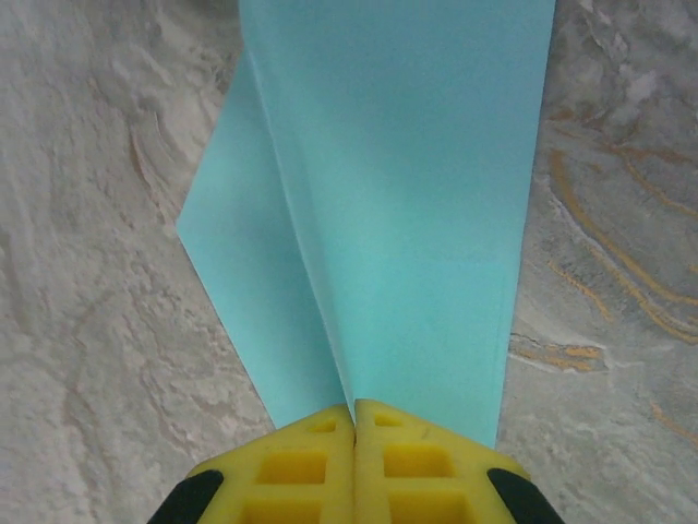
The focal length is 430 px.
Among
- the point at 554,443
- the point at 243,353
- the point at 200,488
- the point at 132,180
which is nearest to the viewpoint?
the point at 200,488

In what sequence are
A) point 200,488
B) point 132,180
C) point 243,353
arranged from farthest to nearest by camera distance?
point 132,180 → point 243,353 → point 200,488

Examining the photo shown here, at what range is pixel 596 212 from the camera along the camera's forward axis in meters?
0.101

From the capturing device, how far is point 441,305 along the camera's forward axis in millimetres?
103

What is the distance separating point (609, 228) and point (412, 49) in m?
0.075

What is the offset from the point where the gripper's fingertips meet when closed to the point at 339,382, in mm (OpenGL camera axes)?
(-4, 6, -11)

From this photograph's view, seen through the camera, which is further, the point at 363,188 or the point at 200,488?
the point at 363,188

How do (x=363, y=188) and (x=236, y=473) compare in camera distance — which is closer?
(x=236, y=473)

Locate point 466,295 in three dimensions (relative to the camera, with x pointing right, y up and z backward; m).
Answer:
(0.028, -0.008, -0.102)

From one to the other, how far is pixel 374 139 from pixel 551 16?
0.060m

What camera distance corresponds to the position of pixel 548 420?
91mm

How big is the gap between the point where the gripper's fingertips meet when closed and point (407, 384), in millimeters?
15

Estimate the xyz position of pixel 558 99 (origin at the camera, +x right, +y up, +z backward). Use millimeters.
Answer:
(55, 43, -111)

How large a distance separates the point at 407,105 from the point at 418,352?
70 mm

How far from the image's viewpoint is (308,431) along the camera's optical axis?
76 millimetres

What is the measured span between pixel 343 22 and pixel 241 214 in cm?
7.1

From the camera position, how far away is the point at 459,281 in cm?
10.4

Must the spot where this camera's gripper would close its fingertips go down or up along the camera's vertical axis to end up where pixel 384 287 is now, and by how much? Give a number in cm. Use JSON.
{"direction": "up", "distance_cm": 2.9}

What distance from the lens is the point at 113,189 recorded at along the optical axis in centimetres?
14.2

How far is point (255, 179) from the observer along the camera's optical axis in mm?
128

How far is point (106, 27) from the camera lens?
16.9cm

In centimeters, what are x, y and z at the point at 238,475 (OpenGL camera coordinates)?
(-1.7, -3.2, -6.3)

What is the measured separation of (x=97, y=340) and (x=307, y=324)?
0.067m

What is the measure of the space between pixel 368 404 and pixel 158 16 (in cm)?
16.4

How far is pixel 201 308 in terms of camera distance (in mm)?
121

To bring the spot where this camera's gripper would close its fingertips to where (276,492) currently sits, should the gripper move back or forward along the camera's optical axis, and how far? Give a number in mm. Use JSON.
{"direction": "back", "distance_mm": 35}

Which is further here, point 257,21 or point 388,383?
point 257,21
